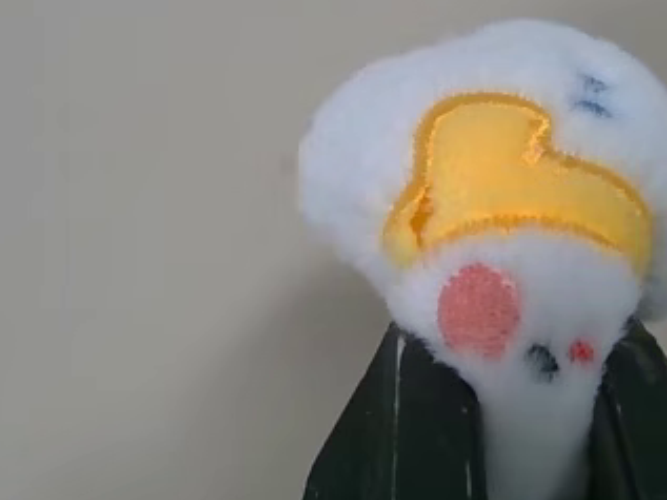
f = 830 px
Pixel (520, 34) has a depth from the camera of 8.5 centimetres.
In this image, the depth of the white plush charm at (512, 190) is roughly 7.2 centimetres.
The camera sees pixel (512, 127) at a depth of 7.7 centimetres.
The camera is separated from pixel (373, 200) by 8.0 centimetres.
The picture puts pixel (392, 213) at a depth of 7.8 centimetres.
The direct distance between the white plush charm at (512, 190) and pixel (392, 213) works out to 1.2 centimetres.
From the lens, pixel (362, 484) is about 6.3 centimetres away.
